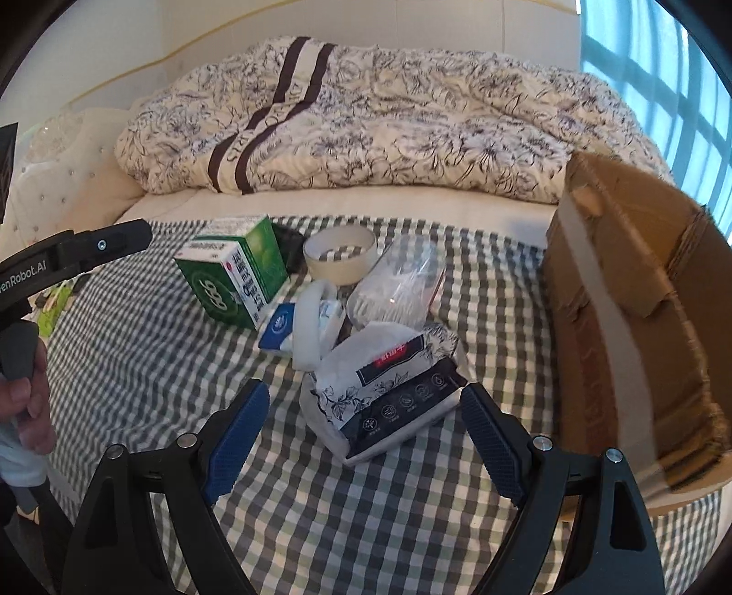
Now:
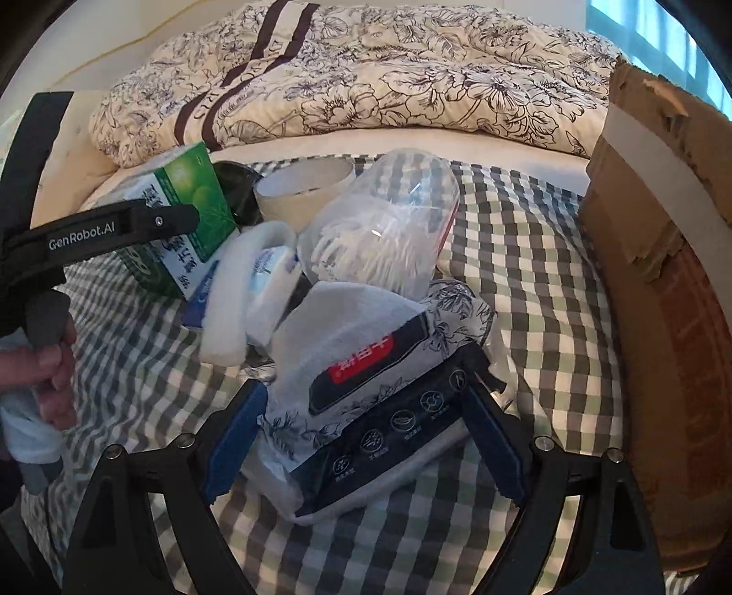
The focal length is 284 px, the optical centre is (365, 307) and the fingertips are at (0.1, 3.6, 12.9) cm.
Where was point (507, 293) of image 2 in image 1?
[474, 330]
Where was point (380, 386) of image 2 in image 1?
[395, 375]
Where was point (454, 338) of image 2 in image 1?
[436, 354]
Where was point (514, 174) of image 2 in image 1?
[492, 236]
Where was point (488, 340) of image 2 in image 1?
[455, 353]
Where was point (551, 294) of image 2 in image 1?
[506, 330]
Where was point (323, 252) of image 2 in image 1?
[360, 307]
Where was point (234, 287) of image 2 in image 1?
[310, 327]
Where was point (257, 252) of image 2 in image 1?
[318, 304]
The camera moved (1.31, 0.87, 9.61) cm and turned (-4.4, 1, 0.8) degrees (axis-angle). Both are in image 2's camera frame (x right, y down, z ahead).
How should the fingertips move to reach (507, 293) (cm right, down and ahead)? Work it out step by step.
In image 1: (474, 330)
Lens distortion: small
With the camera's turn undone = (474, 330) rotated by (4.4, -1, -0.8) degrees = (468, 307)
Parallax in x = 468 - 507 = -39 px
Pixels from centre = 468 - 365 = 103 px
Depth = (focal length * move right - pixels from centre * move ahead) / parallax = (284 * 1.31 - 103 * 9.61) / (-39) = (372.04 - 989.83) / (-39) = -617.79 / (-39) = 15.8 cm
Right of the camera ~ 8.7 cm
Down from the camera ~ -0.9 cm
Offset = (right, down, depth) - fingertips = (8.7, -0.9, 15.8) - (0.1, 3.6, 12.9) = (8.6, -4.5, 2.9) cm
Would the fingertips close on that exact spot? no
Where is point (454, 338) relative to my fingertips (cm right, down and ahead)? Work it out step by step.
In image 1: (436, 354)
Lens distortion: small
With the camera's turn undone = (436, 354) rotated by (4.4, -1, -0.8) degrees = (431, 331)
Parallax in x = 431 - 454 = -23 px
Pixels from centre = 431 - 365 = 66 px
Depth = (focal length * move right - pixels from centre * move ahead) / parallax = (284 * 1.31 - 66 * 9.61) / (-23) = (372.04 - 634.26) / (-23) = -262.22 / (-23) = 11.4 cm
Right of the camera = (x - centre x) * depth / focal length = (454 - 365) * 11.4 / 284 = 3.6 cm
Down from the camera = (y - centre y) * depth / focal length = (338 - 307) * 11.4 / 284 = 1.2 cm
Offset = (right, down, depth) - fingertips = (3.6, 1.2, 11.4) - (0.1, 3.6, 12.9) = (3.5, -2.4, -1.5) cm
Would the fingertips close on that exact spot? no
